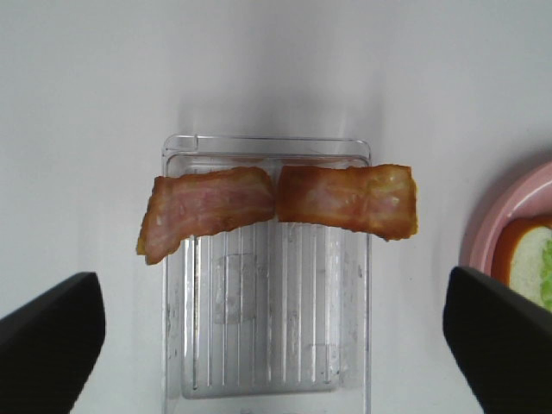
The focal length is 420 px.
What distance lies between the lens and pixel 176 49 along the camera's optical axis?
0.308 metres

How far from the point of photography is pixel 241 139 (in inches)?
12.36

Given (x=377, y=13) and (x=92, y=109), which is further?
(x=377, y=13)

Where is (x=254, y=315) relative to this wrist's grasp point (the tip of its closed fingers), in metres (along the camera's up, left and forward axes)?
(-0.064, 0.015, 0.198)

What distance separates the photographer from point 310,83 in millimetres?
321

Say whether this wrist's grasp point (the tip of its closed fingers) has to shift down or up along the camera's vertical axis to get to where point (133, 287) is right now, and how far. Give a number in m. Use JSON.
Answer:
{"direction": "down", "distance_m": 0.040}

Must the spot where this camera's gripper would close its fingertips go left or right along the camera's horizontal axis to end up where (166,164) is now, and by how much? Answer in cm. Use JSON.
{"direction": "left", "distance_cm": 6.6}

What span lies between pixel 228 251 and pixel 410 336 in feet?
0.517

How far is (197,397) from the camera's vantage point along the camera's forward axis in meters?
0.315

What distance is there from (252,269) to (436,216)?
150 mm

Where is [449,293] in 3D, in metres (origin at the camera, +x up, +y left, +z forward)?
(-0.029, -0.049, 0.119)

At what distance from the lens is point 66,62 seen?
0.299 m

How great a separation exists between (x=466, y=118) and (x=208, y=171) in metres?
0.205

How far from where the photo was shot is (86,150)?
0.991ft

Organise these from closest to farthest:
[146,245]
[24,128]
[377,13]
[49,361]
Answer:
1. [49,361]
2. [146,245]
3. [24,128]
4. [377,13]

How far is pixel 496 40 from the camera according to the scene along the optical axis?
13.28 inches

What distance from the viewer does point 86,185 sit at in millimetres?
303

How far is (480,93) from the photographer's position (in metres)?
0.337

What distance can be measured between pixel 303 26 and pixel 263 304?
21.0cm

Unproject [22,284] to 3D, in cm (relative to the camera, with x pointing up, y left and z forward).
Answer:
(-6.7, 17.5, 29.9)

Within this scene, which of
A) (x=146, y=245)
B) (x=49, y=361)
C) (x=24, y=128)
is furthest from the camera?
(x=24, y=128)

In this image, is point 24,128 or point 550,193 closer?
point 24,128

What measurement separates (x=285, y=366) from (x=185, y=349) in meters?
0.076

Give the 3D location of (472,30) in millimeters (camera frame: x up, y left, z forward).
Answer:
(123, -154, 335)

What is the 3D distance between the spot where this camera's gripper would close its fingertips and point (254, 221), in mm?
192

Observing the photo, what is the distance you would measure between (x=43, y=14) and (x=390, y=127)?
261 mm

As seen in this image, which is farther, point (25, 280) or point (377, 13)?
point (377, 13)
